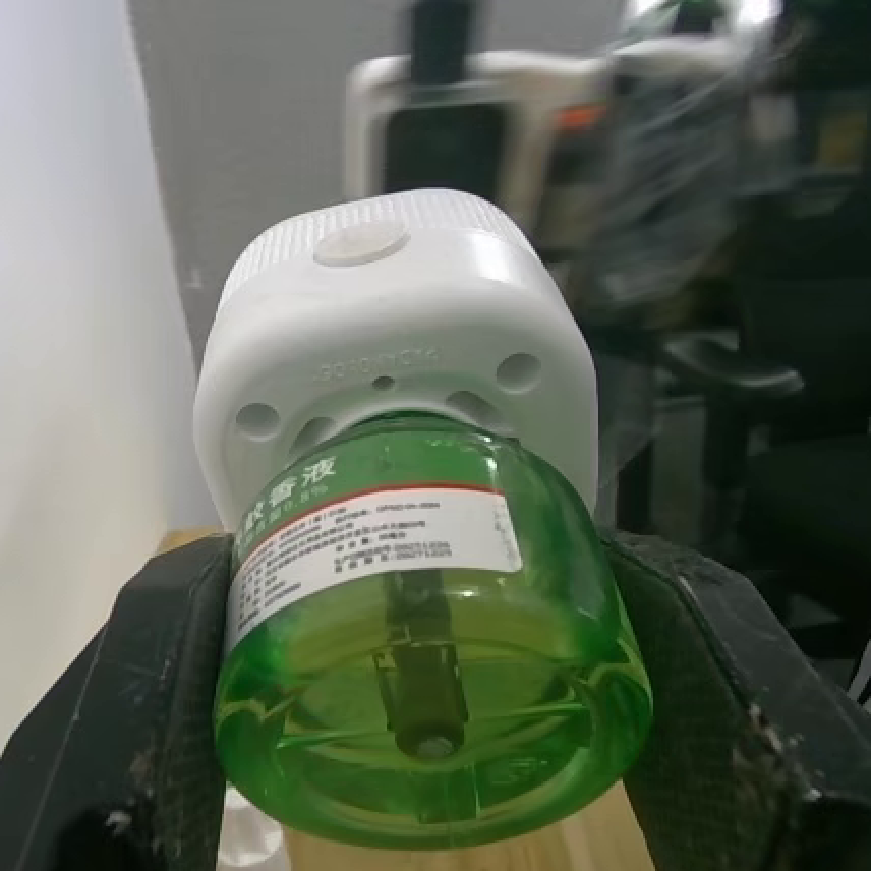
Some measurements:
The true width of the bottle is 3.6 centimeters.
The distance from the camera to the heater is 9.3 centimeters.
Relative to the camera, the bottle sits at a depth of 6.7 centimeters.
